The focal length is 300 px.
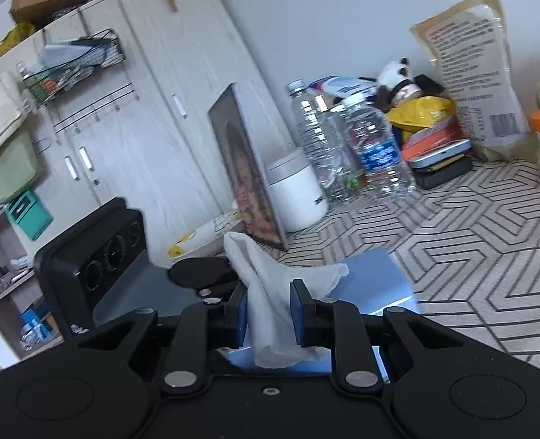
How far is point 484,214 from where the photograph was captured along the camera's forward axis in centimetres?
25.0

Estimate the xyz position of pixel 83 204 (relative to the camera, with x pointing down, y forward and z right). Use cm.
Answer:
(-4.9, 87.0, -60.6)

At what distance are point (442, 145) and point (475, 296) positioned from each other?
28.8 cm

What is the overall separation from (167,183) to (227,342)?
0.946 m

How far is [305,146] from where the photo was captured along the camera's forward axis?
47.5 centimetres

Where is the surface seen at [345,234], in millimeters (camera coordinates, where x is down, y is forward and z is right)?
(19, 376, 94)

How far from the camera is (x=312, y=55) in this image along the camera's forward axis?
0.747m

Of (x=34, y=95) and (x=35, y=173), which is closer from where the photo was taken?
(x=34, y=95)

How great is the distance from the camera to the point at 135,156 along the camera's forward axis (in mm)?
918

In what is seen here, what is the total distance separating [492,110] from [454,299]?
10.42 inches

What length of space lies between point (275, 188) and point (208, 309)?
1.184ft

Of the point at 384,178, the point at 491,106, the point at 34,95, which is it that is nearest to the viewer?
the point at 491,106

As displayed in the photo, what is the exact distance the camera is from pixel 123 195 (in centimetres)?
91.9

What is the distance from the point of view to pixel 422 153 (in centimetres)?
39.4

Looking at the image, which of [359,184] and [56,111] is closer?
[359,184]

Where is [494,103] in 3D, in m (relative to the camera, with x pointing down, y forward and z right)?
(-0.143, 0.282, 0.275)

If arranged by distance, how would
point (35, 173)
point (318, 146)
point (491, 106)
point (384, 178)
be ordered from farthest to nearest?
point (35, 173) → point (318, 146) → point (384, 178) → point (491, 106)

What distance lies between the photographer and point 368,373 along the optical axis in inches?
2.27

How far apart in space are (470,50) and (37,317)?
168.7 centimetres

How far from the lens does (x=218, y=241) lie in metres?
0.557

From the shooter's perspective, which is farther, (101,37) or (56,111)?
(56,111)

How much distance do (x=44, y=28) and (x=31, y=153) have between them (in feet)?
1.532

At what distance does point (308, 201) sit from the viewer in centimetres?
45.5
